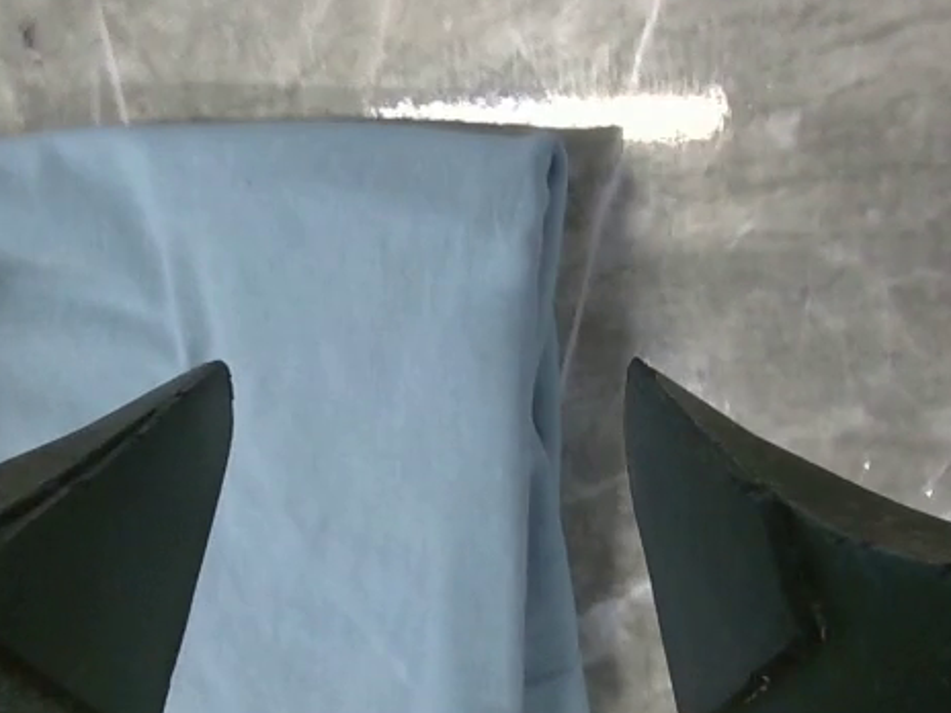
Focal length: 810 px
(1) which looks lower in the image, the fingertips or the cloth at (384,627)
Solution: the cloth at (384,627)
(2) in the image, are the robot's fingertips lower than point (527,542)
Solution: no
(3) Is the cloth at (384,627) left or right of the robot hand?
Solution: left
